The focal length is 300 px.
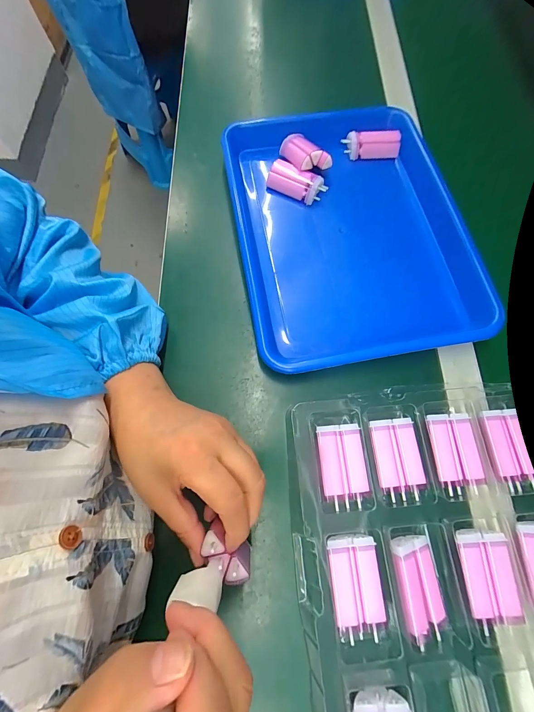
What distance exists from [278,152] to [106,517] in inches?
17.52

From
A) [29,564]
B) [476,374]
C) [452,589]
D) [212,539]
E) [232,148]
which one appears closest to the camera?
[29,564]

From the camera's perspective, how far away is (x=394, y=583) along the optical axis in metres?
0.23

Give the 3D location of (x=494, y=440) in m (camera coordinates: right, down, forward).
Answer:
(0.209, 0.077, 0.274)

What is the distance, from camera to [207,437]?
0.20 m

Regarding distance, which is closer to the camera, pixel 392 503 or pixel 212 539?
pixel 212 539

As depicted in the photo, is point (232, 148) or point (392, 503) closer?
point (392, 503)

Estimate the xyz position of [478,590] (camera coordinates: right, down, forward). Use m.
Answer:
(0.168, 0.186, 0.238)

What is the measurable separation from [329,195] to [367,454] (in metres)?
0.31

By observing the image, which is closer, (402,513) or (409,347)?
(402,513)

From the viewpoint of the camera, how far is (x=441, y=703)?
22.7cm

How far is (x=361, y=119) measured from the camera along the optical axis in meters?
0.39

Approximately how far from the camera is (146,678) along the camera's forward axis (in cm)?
11.4

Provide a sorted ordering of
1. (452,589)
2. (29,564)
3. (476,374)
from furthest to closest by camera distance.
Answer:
1. (476,374)
2. (452,589)
3. (29,564)

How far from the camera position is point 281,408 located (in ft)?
0.97

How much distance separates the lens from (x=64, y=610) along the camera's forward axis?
0.16 meters

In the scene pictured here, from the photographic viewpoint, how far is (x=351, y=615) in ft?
0.75

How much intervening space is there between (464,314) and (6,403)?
16.45 inches

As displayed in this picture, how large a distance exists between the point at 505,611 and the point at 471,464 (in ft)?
0.35

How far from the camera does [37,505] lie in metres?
0.16

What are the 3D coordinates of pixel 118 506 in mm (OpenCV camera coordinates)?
(-108, 110, 218)

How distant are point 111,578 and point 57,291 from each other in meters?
0.22

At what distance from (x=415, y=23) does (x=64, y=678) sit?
1269mm
